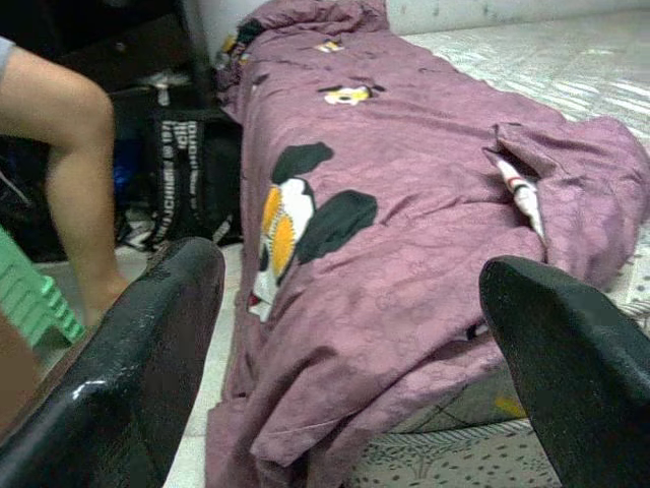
camera to point 573,357 longer than camera to point 375,461?
No.

Need depth of point 367,299 from the camera. [cm] Write numbers in words.
Thirty centimetres.

Give me the depth of point 377,418. [cm] Write numbers in words.
Twenty-seven centimetres.

How far is point 577,109 from where the picture was taken? [cm] Write numbers in words.
Seventy-one centimetres.

Which one is farther, camera-wise: point 146,29 or point 445,55?
Point 445,55.

How far apart, point to point, are point 577,109 and point 377,418? [cm] Write numbers in words.
Sixty-nine centimetres.

Q: distance between point 367,299 and point 375,461? [cm] Write numbers in words.
Fourteen centimetres.

